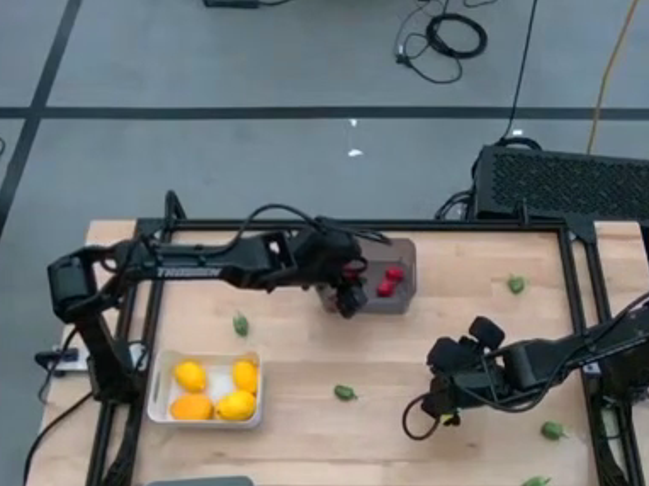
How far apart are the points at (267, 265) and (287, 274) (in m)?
0.04
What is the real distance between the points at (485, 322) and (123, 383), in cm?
62.0
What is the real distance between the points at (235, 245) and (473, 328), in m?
0.41
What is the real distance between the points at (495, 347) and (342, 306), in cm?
26.6
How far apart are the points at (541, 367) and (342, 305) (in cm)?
34.6
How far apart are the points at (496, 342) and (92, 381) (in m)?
0.70
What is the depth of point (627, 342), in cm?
67.6
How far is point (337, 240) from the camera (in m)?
0.82
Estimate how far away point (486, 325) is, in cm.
89.7
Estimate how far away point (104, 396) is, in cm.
94.2
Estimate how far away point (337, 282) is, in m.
0.94
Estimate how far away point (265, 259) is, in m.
0.80
